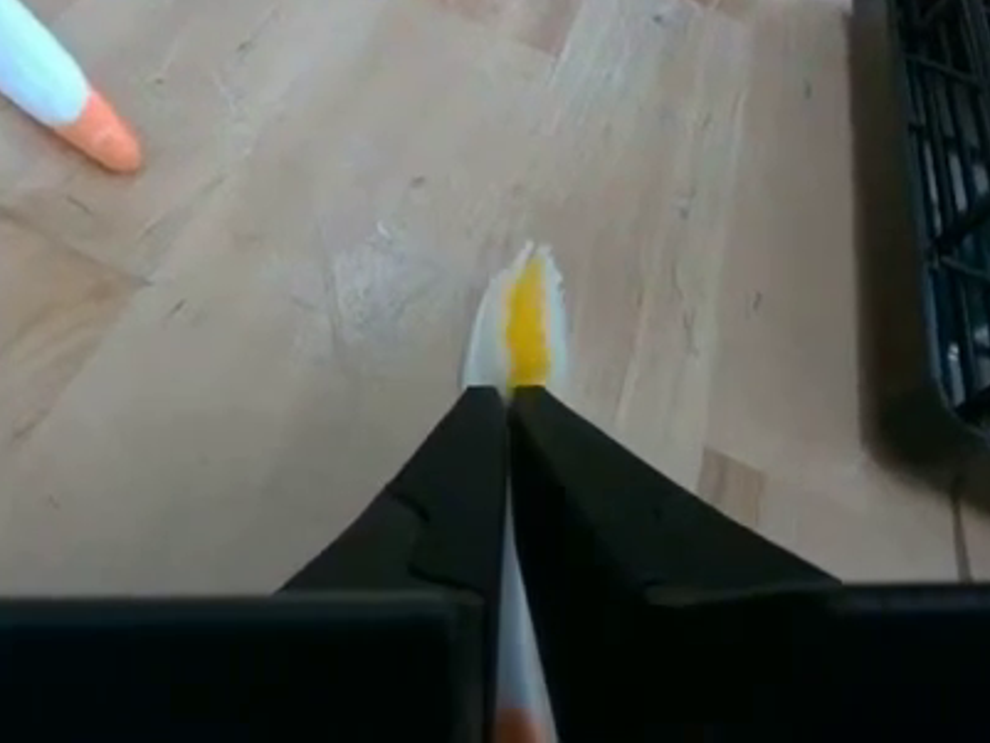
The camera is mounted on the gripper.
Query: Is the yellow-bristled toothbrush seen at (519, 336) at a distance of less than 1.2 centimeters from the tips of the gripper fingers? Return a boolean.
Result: False
